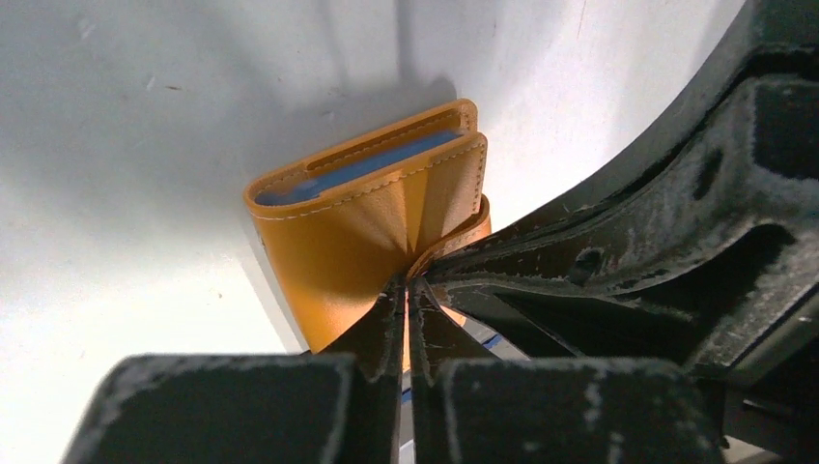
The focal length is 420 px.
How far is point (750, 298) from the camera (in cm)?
5.8
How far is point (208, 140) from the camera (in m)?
0.099
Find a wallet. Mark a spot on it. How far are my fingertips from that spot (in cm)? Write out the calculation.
Where the fingertips would meet: pixel (408, 286), depth ≈ 14.9 cm
Wallet: pixel (374, 207), depth ≈ 12.3 cm
Ahead = object depth - fingertip depth = 12.3 - 14.9 = -2.6 cm
Right of the fingertips ≈ -1.0 cm
Down from the fingertips ≈ -2.6 cm
Total distance = sqrt(ahead^2 + right^2 + down^2) = sqrt((-2.6)^2 + (-1.0)^2 + (-2.6)^2) = 3.8 cm
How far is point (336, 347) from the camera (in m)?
0.084
